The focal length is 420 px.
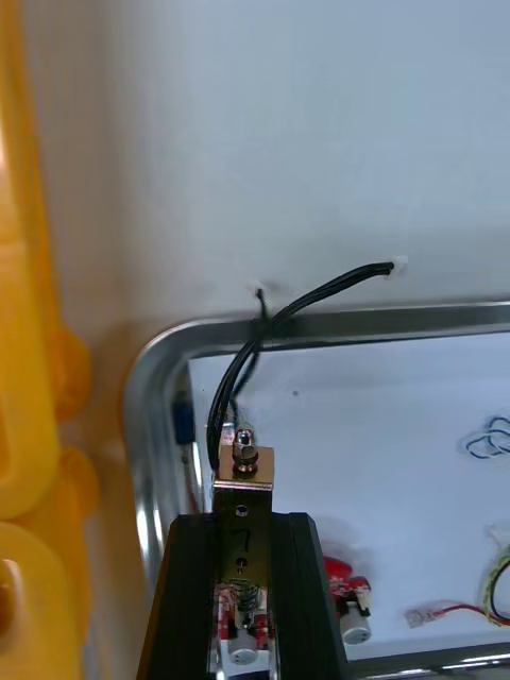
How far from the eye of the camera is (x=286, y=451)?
0.704 ft

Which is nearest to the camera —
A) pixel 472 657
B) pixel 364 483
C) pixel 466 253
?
pixel 466 253

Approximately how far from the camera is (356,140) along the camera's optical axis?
0.180 m

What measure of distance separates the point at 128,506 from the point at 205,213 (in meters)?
0.154

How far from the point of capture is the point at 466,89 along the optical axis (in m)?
0.178

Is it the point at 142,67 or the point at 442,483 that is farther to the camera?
the point at 442,483

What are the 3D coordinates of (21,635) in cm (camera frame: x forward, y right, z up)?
(15.4, -8.3, -11.4)

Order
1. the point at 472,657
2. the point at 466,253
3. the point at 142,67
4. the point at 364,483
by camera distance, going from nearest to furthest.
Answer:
the point at 142,67
the point at 466,253
the point at 364,483
the point at 472,657

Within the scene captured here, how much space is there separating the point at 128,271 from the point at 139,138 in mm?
56

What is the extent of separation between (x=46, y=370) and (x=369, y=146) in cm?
15.7

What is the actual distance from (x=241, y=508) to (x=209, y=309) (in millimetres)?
109

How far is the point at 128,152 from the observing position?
6.86 inches

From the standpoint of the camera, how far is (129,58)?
16.5 centimetres

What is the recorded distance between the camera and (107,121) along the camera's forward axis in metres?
0.171

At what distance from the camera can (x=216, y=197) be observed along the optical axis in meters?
0.181

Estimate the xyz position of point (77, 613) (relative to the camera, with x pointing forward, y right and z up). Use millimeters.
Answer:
(160, -65, -111)

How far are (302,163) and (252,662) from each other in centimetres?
25.9

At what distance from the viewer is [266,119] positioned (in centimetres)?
17.5

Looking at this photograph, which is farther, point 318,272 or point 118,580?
point 118,580

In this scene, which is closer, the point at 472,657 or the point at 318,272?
the point at 318,272

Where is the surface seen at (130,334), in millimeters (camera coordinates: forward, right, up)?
(194, -53, -2)

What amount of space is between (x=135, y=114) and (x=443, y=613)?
1.060 feet

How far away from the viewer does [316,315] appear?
166mm
